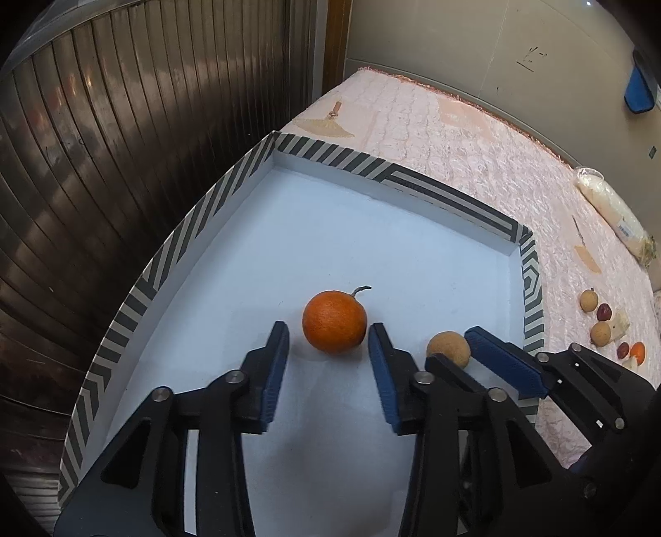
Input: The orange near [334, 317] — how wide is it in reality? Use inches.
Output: 1.2 inches
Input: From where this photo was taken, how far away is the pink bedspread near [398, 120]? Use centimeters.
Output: 28.4 centimeters
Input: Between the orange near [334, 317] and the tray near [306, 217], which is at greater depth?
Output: the tray
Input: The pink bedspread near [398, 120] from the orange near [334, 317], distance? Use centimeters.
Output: 29.2 centimeters
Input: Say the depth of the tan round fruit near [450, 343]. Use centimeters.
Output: 11.7 centimeters
